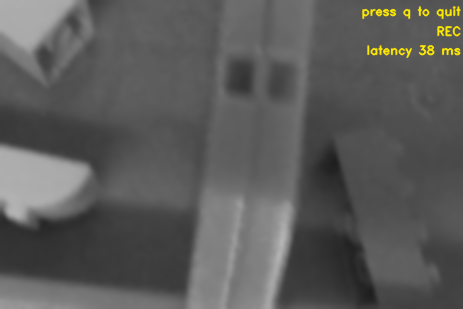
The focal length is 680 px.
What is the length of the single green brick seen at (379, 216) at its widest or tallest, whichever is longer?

Approximately 63 mm.

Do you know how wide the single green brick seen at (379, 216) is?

Approximately 29 mm.

